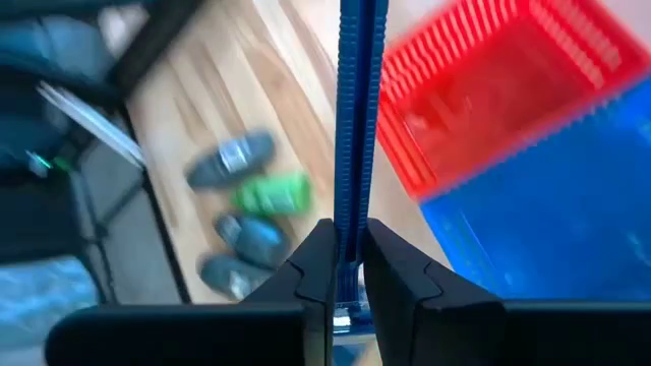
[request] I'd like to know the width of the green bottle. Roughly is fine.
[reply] 0.04 m
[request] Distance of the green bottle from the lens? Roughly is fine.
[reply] 0.34 m
